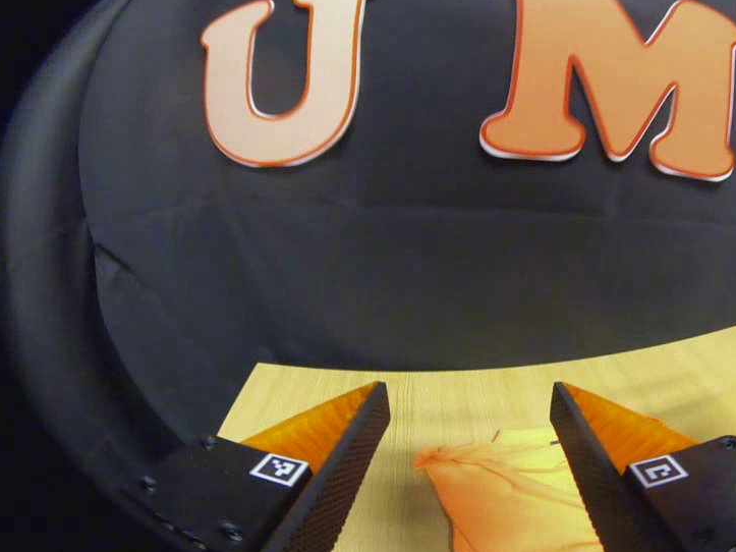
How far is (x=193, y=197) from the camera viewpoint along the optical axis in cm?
41.9

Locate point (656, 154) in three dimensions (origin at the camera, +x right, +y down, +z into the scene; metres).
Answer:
(0.311, -0.158, 0.233)

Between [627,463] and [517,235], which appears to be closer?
[627,463]

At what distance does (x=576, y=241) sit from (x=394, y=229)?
0.741ft

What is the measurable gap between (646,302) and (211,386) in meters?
0.831

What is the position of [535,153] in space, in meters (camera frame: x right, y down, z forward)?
(0.165, -0.145, 0.279)

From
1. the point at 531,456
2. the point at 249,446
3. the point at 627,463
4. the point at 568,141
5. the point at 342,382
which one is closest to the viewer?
the point at 627,463

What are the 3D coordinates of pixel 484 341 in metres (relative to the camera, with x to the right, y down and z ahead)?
(0.171, 0.116, 0.462)

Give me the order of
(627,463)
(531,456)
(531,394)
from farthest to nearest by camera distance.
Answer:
(531,394) > (531,456) > (627,463)

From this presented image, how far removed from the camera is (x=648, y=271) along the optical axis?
32.6cm

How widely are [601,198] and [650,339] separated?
338 mm

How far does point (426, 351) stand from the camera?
492 millimetres

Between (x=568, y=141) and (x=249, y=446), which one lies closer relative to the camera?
(x=249, y=446)

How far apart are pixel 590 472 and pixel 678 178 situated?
40.8 centimetres

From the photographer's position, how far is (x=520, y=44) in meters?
0.216

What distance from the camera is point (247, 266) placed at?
1.504ft

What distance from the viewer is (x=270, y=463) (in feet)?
0.256

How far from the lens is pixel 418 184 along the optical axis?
13.22 inches

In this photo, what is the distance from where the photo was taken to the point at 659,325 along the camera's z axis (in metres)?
0.372

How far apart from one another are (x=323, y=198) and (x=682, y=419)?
0.604m

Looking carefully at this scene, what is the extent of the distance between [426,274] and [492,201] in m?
0.134

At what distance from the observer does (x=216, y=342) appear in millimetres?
570

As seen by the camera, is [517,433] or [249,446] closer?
[249,446]
